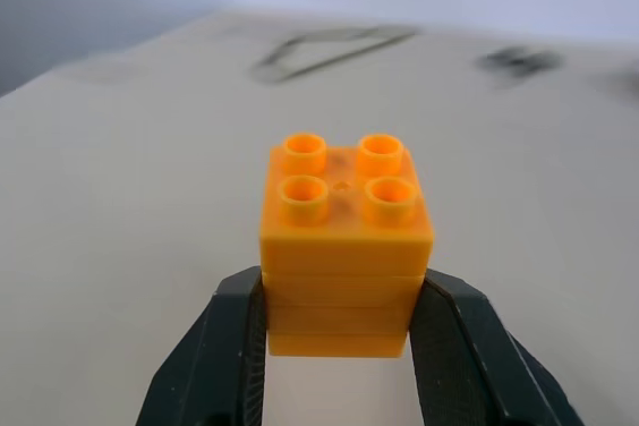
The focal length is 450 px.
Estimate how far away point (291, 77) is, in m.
0.41
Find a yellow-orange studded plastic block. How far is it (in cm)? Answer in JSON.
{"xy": [344, 247], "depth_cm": 8.1}
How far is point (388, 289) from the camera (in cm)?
8.7
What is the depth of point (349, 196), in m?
0.09
